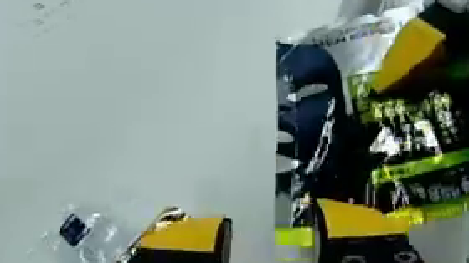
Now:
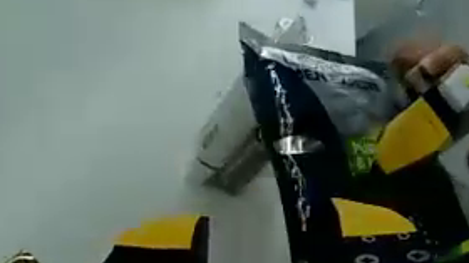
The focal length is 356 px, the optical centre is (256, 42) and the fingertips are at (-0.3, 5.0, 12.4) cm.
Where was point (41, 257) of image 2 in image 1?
[186, 209]
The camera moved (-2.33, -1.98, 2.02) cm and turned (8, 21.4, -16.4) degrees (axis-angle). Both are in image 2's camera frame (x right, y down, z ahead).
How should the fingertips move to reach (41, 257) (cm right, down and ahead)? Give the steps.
In image 1: (186, 209)
Lens distortion: too large to triangulate
Estimated depth ≈ 18.2 cm
Right of the camera ≈ -15.2 cm
Down from the camera ≈ 15.1 cm
From the fingertips = (right, down, depth) - fingertips = (-15.2, 15.1, 18.2) - (-0.3, 5.0, 12.4) = (-14.9, 10.1, 5.8) cm
Between the fingers? no
